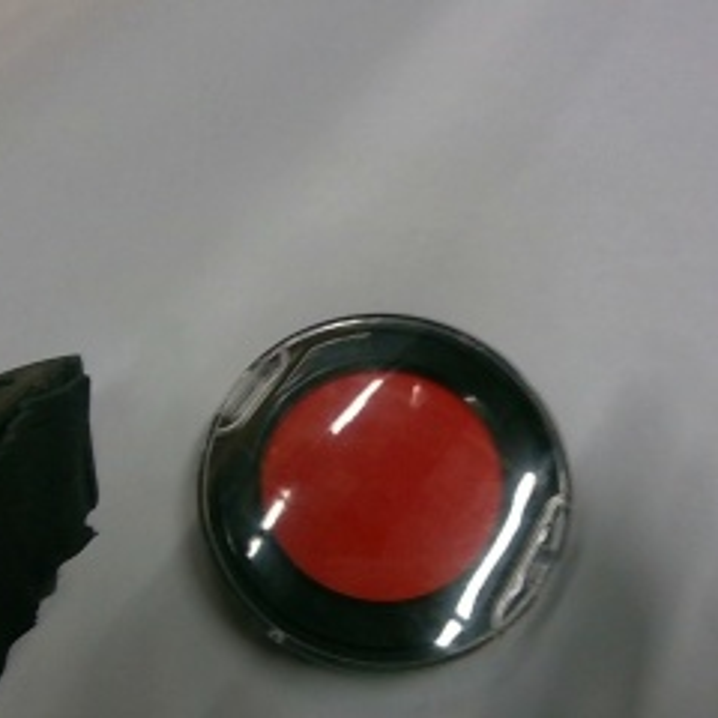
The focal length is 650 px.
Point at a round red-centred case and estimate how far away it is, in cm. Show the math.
Pixel: (387, 474)
Endpoints: (201, 490), (569, 490)
Size in the image = 569 - 201 = 368 px
Real size ~ 6.2 cm
Distance = focal length * real size / size in the image = 650 * 6.2 / 368 = 11.0 cm
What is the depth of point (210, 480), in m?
0.108
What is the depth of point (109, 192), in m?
0.151
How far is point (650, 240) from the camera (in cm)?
14.3
